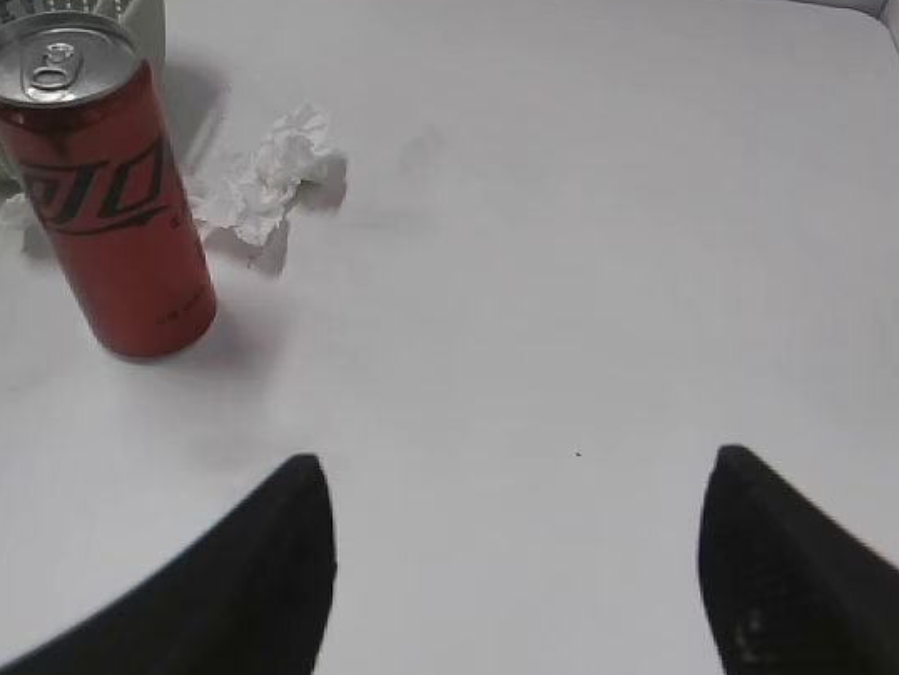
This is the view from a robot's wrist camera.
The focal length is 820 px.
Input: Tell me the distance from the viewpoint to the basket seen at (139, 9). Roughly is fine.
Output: Estimated at 42 cm.
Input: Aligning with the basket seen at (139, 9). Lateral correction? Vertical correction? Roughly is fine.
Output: 19 cm to the left and 6 cm up to line up with the basket seen at (139, 9).
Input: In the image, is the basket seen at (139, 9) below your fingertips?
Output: No.
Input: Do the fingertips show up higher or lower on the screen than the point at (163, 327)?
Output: The fingertips are lower in the 2D image.
